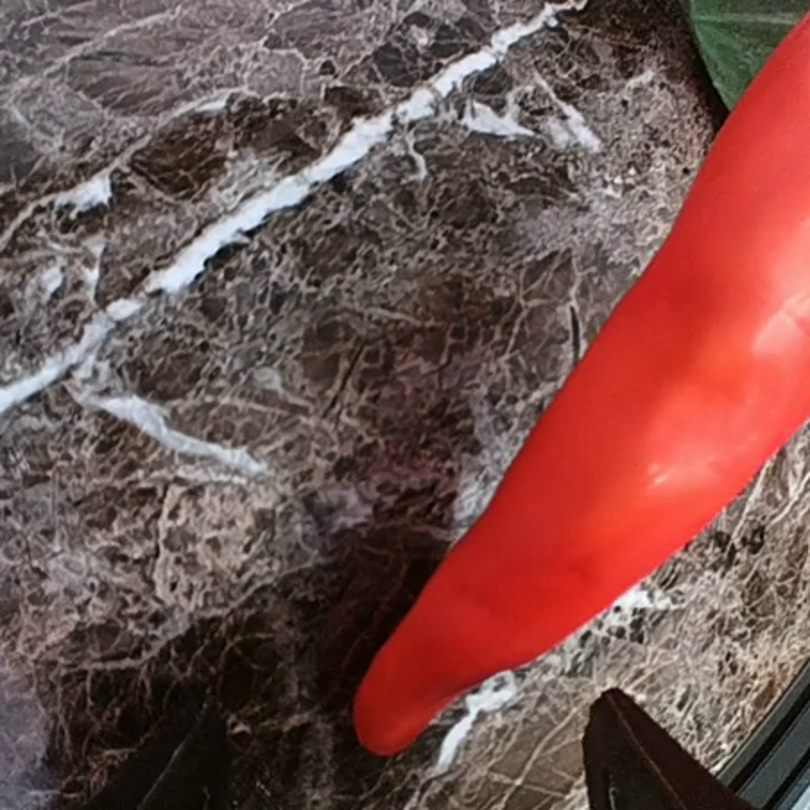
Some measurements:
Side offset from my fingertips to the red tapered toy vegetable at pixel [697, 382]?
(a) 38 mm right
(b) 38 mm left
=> (a)
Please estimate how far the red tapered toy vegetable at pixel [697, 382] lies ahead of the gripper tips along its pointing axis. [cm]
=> 0.8 cm
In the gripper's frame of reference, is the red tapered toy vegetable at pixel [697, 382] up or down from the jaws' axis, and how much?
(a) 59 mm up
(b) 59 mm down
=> (a)
